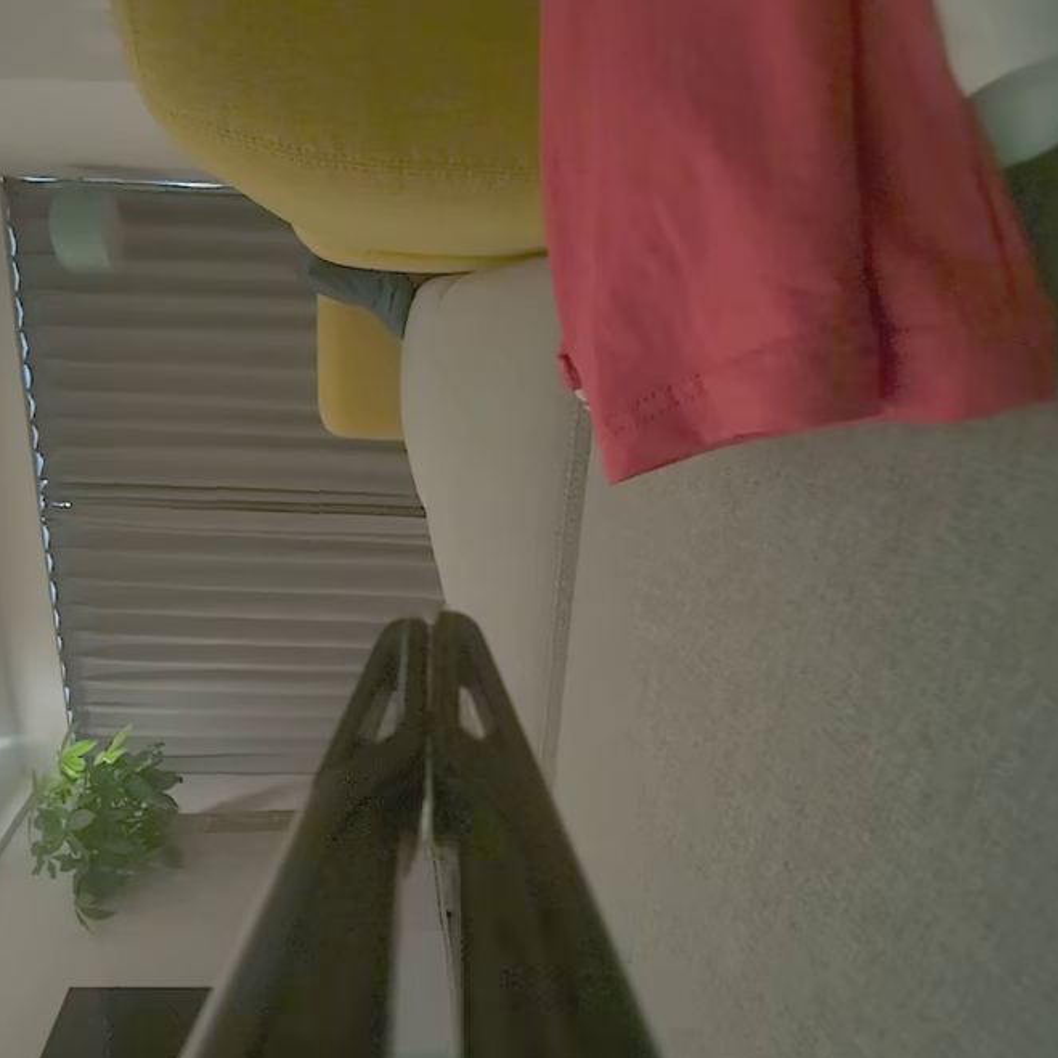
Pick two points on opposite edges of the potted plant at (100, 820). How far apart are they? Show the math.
Physical size: about 71.3 cm
Edges: (33, 871), (166, 770)
Size in the image = sqrt((166 - 33)^2 + (871 - 770)^2) = 167 px
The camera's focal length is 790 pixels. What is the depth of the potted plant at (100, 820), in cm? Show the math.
Distance from the camera = focal length * physical size / size in the image = 790 * 71.3 / 167 = 337.3 cm
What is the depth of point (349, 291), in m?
2.350
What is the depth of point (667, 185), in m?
0.170
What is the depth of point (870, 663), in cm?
18.0
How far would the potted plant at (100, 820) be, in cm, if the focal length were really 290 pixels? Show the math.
Distance from the camera = focal length * physical size / size in the image = 290 * 71.3 / 167 = 123.8 cm
